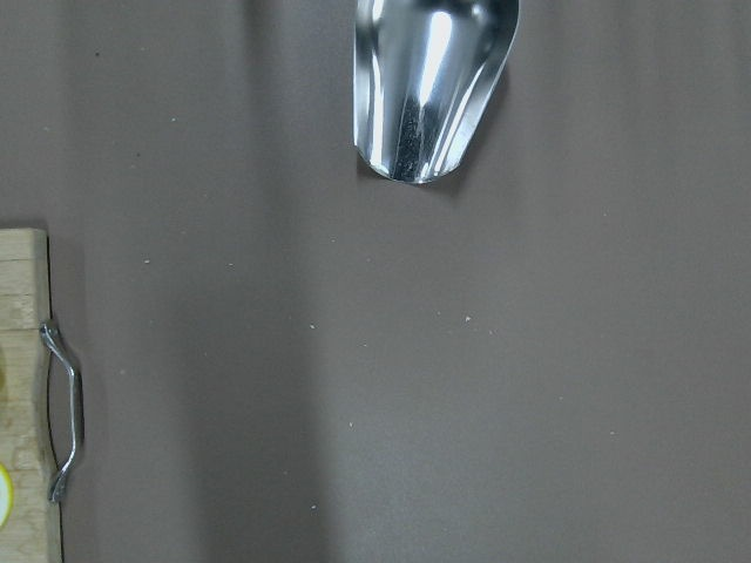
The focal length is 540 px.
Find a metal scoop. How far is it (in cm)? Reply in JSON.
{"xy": [428, 55], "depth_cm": 33.7}
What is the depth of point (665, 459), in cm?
36.2
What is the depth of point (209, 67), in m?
0.36
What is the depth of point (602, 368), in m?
0.36
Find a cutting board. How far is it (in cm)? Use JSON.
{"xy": [29, 534], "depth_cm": 35.0}
